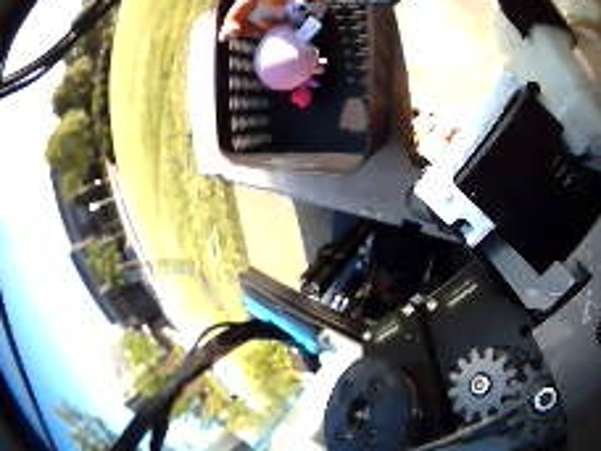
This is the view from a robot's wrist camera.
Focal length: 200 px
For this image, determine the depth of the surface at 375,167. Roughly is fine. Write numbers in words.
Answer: Thirty-four centimetres
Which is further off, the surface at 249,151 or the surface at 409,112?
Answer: The surface at 249,151
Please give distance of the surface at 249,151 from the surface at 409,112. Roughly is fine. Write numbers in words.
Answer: Thirty-two centimetres
